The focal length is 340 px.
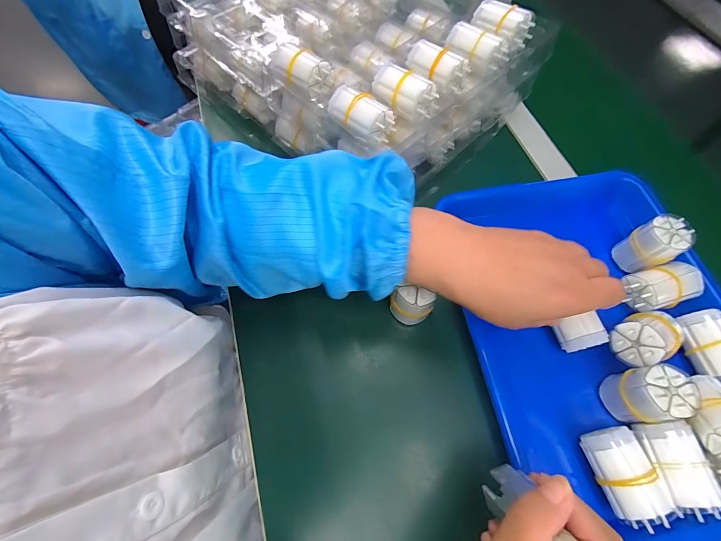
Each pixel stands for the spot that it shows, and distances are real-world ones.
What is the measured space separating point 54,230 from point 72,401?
90mm

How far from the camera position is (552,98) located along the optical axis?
3.665ft

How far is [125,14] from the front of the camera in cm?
97.5

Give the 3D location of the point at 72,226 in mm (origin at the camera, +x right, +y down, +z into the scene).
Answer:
(-157, -24, 183)

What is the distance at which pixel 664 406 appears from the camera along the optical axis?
0.249 m

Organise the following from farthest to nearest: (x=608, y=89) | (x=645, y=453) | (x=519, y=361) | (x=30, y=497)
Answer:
(x=608, y=89), (x=519, y=361), (x=645, y=453), (x=30, y=497)

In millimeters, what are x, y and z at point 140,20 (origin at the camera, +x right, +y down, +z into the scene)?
(-636, -721, 975)

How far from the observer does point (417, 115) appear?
1.093 feet

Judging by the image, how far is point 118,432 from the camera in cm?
17.1

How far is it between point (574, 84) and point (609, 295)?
113.4cm

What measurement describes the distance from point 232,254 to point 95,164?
98 millimetres

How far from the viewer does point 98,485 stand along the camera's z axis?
0.529ft

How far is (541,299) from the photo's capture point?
23.5 cm

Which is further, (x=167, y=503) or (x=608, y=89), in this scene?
(x=608, y=89)

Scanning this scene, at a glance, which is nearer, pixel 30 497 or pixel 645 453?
pixel 30 497

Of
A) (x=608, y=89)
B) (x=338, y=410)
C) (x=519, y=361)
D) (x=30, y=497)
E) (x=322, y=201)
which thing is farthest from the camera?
(x=608, y=89)

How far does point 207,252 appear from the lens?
25.1 cm

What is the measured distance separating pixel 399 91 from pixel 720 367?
0.374 m

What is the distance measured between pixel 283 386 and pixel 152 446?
292 millimetres

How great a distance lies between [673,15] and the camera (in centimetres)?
87.9

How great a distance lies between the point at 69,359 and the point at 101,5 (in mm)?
1283

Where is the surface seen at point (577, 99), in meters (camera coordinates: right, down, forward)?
(0.705, -0.555, 1.098)

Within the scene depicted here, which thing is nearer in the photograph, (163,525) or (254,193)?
(163,525)
